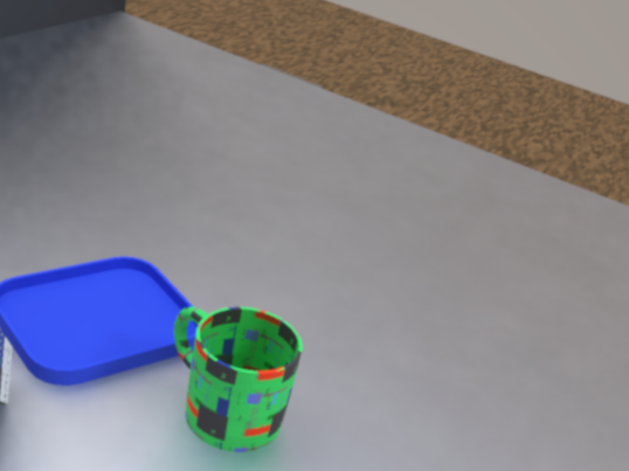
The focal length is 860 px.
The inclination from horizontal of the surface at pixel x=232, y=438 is 87°.
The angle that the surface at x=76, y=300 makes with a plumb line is 90°.
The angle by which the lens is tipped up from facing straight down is 61°.
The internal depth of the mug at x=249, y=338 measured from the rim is 0.070 meters.
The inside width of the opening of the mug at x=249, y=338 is 0.068 meters.
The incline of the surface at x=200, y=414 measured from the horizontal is 88°.
